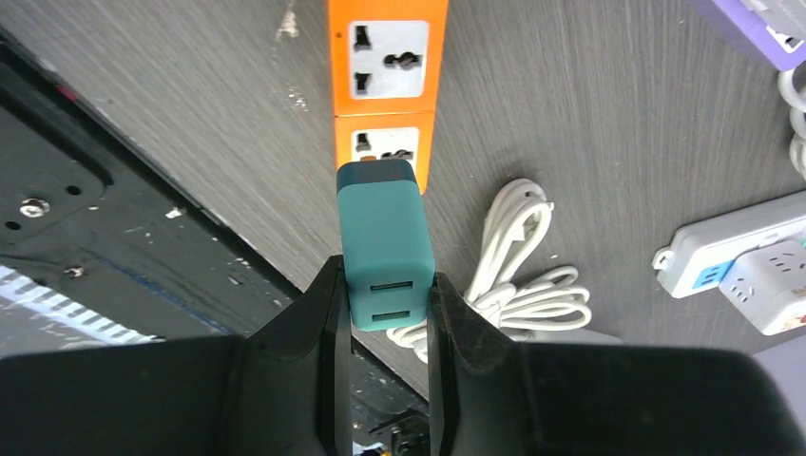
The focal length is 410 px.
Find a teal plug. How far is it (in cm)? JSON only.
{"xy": [381, 211], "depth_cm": 12.5}
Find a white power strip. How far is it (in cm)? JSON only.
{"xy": [692, 263], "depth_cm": 36.6}
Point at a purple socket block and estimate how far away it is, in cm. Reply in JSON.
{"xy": [754, 38], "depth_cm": 21.5}
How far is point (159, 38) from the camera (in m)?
0.179
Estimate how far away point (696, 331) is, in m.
0.550
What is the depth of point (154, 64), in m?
0.186
